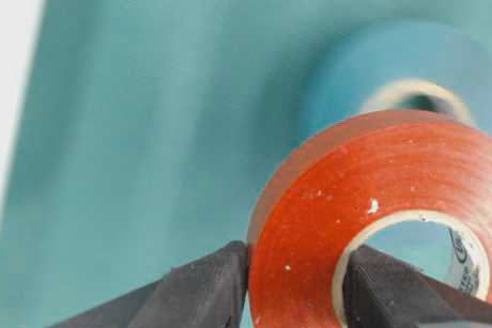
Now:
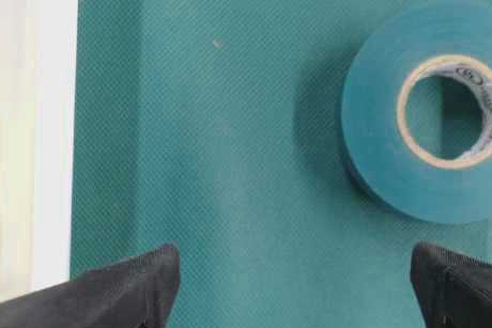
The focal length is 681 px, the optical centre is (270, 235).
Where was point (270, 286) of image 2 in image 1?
hidden
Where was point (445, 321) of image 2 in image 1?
on the gripper
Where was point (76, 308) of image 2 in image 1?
on the gripper
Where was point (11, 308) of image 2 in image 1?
on the gripper
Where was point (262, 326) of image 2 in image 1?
hidden
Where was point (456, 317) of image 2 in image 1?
on the gripper
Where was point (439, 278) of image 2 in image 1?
on the gripper
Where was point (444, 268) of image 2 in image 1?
on the gripper
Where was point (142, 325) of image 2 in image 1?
on the gripper
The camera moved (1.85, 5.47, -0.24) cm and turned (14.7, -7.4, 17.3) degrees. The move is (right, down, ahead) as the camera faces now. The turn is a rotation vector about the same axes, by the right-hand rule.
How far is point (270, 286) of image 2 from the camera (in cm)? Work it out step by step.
Same point in image 1: hidden, so can't triangulate
Depth by eye ≈ 23.0 cm
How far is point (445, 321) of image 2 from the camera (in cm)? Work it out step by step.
Same point in image 1: it moves with the camera, so can't triangulate
Depth by eye ≈ 14.0 cm
